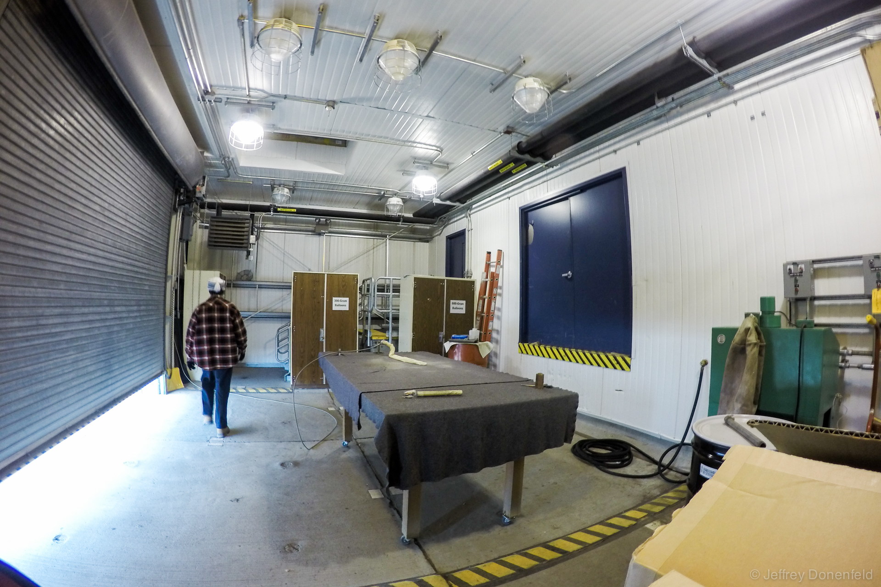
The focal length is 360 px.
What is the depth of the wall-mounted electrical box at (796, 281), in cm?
267.0
